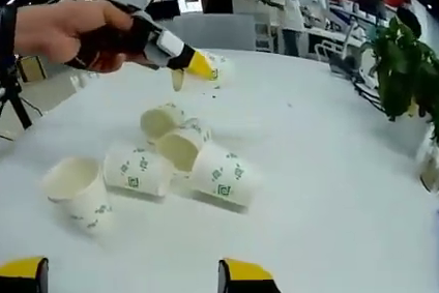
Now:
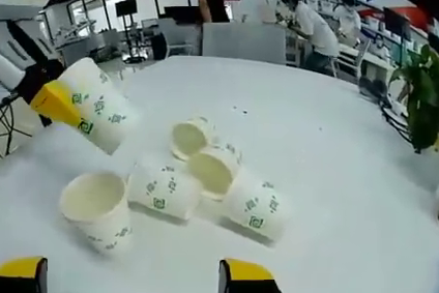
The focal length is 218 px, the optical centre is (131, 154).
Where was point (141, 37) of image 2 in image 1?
hidden
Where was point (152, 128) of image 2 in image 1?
[126, 119]
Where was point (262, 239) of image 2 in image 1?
[233, 207]
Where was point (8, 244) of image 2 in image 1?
[0, 237]
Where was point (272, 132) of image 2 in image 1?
[240, 112]
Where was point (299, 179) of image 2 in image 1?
[268, 152]
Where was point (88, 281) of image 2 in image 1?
[75, 259]
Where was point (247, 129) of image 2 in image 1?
[216, 112]
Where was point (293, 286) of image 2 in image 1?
[270, 248]
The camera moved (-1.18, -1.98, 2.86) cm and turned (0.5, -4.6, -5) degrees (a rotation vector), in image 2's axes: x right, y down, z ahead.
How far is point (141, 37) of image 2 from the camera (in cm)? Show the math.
Same point in image 1: hidden, so can't triangulate
Depth: about 429.3 cm
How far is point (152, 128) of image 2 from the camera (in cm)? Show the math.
Same point in image 1: (126, 119)
Lens distortion: small
With the camera's turn undone = (126, 119) rotated by (-0.5, 4.6, 5) degrees = (146, 121)
Disparity in y = 121 - 128 = -7 px, too small to triangulate
Depth: about 47.8 cm
